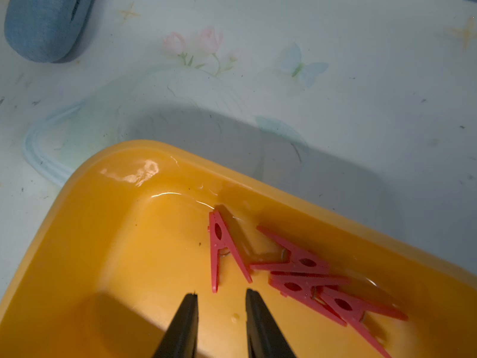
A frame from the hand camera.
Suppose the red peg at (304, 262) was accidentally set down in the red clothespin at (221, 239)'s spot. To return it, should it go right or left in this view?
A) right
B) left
A

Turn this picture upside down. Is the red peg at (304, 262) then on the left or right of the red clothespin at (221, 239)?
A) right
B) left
B

